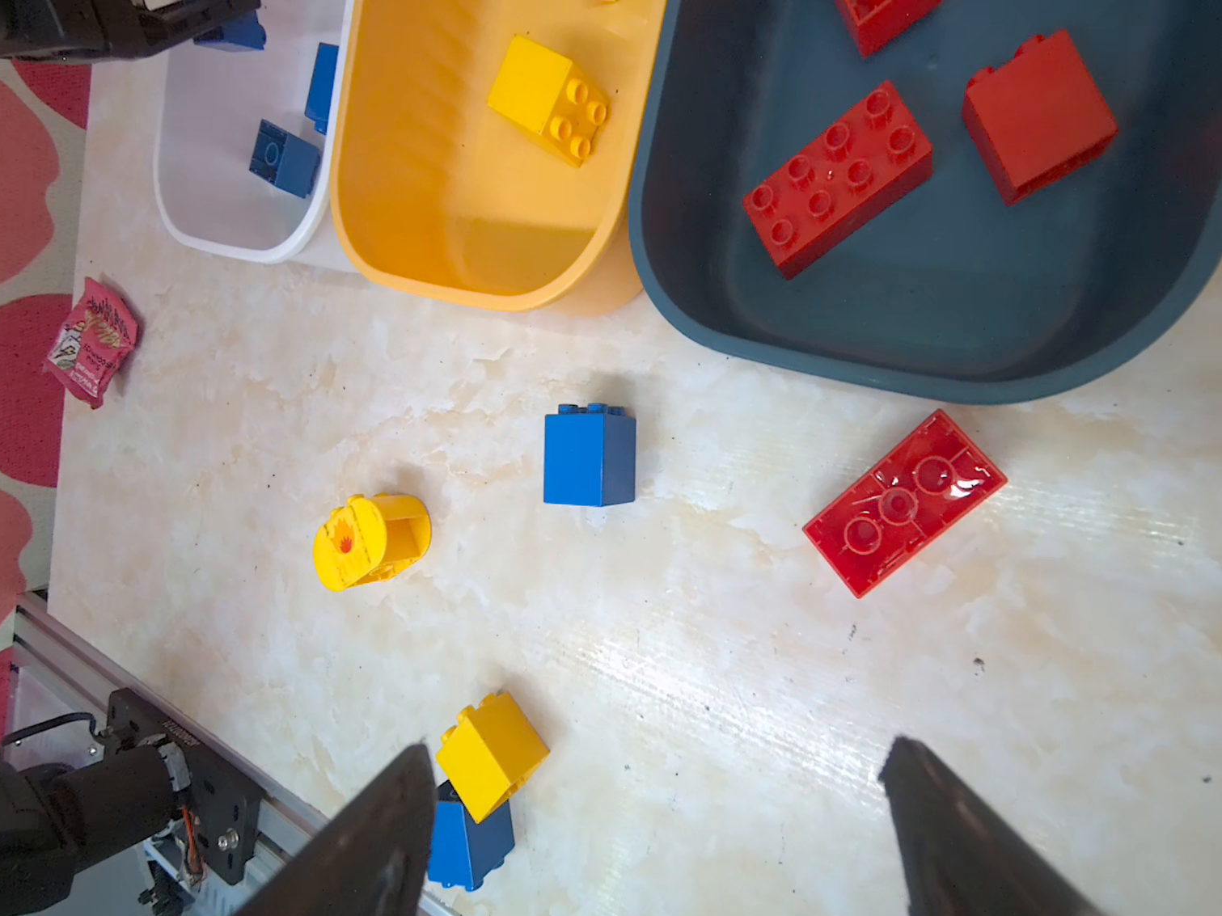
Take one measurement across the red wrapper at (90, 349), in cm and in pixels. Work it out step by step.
Physical span ≈ 8.5 cm
Edge pixels: (68, 390), (120, 295)
Span in the image = √((120 − 68)² + (390 − 295)²) = 108 px
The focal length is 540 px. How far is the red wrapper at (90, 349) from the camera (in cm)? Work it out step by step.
Depth = focal length × physical span ÷ span in the image = 540 × 8.5 ÷ 108 = 42.5 cm
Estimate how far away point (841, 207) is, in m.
0.204
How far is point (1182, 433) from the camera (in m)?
0.180
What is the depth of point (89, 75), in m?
0.528
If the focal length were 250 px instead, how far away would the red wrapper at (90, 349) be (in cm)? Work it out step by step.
Depth = focal length × physical span ÷ span in the image = 250 × 8.5 ÷ 108 = 19.7 cm
